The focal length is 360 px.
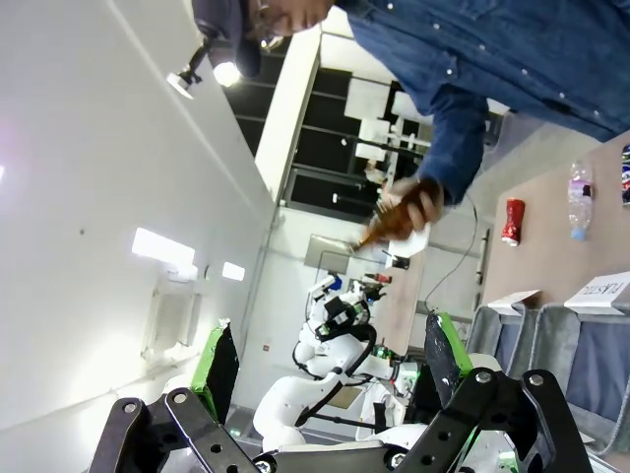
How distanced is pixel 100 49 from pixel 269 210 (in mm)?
4297

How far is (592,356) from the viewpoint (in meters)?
0.501

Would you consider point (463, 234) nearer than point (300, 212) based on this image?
Yes

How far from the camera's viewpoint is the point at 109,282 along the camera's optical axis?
1.901 metres

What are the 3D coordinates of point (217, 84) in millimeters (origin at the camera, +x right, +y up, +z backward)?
(-803, 1306, -2695)

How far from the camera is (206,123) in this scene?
8.977ft

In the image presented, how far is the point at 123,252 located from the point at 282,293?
367.8cm

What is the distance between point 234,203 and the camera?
388.4 cm

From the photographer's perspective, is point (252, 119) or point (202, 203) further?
point (252, 119)

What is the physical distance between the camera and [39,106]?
1.081m

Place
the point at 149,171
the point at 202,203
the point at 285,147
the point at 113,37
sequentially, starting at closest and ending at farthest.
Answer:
1. the point at 113,37
2. the point at 149,171
3. the point at 202,203
4. the point at 285,147

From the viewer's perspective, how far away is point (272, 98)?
6007 mm

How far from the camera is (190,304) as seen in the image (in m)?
3.175

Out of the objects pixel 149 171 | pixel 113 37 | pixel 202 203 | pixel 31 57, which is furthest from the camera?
pixel 202 203

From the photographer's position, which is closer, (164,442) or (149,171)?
(164,442)

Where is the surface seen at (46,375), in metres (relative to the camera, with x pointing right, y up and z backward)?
(-1.355, -0.668, -1.374)

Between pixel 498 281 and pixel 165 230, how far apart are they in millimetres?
2246

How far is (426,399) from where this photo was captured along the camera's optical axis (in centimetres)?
187.4

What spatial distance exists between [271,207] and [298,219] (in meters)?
0.509

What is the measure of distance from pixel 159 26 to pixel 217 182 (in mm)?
1735

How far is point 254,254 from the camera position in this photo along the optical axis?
521.3 centimetres

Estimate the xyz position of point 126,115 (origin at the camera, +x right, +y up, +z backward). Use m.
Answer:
(-1.029, 0.697, -1.702)

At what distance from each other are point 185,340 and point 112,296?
4.280ft
